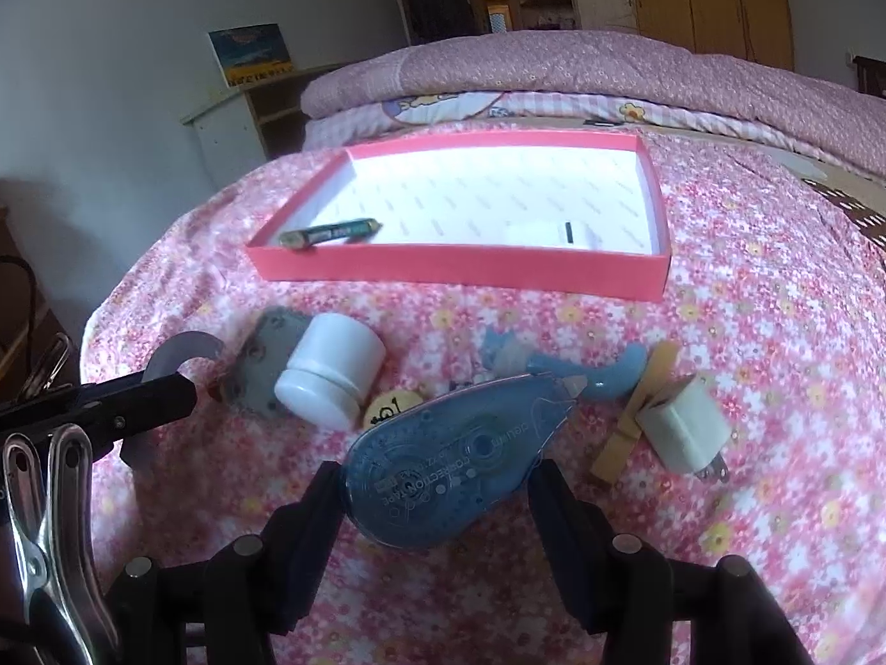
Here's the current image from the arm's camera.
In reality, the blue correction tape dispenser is 0.036 metres wide.
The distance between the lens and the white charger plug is 0.120 metres.
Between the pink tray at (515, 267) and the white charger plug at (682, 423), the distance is 0.120 metres.
